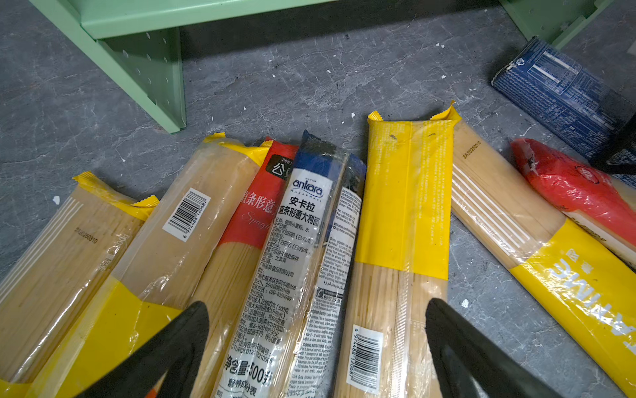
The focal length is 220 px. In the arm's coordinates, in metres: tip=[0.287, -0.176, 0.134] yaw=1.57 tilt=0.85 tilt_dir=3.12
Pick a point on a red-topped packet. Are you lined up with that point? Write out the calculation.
Red-topped packet: at (256, 213)
Where the gripper would land if it went straight down: (313, 302)
Offset right in the image ≈ -0.052 m
Offset up in the image ≈ 0.068 m
Image right, in the arm's axes = (cos(yaw), sin(yaw)) = (cos(1.57), sin(1.57)) = (0.001, 1.000)
Image up, in the arm's axes = (-sin(yaw), cos(yaw)) = (-1.000, 0.001)
Move = offset right × image right + offset up × image up = -0.052 × (0.001, 1.000) + 0.068 × (-1.000, 0.001) = (-0.068, -0.052) m
New position = tip + move = (0.287, -0.176) + (-0.068, -0.052) = (0.219, -0.228) m
Distance to move = √((-0.068)² + (-0.052)²) = 0.086 m
Lined up (within 0.02 m)? 0.086 ≥ 0.02, so no
